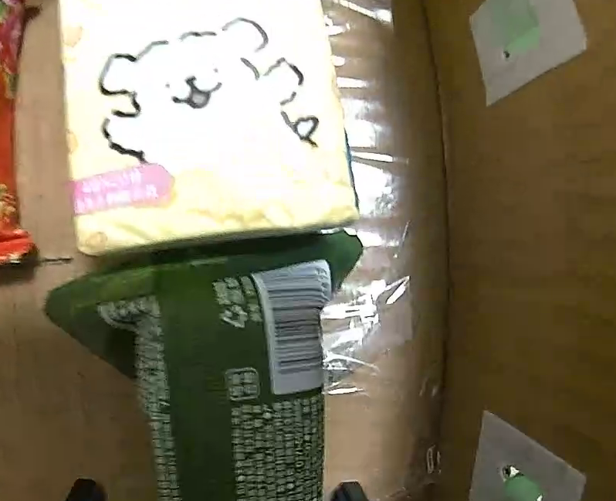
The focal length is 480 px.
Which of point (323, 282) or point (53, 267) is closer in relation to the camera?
point (323, 282)

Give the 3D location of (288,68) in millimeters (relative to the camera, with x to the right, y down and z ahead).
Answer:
(-2, -35, 88)

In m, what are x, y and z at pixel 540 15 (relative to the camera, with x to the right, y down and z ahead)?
(0.051, -0.053, 0.085)

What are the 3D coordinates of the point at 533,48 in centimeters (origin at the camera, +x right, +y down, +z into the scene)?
(5.0, -4.6, 8.8)

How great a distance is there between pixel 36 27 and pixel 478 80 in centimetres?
13.0

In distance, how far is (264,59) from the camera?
0.284 feet

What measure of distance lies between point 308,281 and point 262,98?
36 mm

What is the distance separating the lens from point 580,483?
7.2 centimetres

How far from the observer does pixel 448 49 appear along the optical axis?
126 mm

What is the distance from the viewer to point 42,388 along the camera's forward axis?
122mm

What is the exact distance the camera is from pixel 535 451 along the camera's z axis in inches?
3.45

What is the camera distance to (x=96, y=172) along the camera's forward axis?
0.274 feet

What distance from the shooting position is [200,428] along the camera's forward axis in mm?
79

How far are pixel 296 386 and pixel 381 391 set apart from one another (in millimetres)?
59

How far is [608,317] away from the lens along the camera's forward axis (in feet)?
0.237

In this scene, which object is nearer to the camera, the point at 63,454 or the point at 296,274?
the point at 296,274

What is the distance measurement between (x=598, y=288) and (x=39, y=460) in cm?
15.5

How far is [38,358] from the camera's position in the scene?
0.403 feet

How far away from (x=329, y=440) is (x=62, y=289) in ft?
0.282

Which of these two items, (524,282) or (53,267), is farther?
(53,267)

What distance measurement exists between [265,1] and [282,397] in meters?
0.077
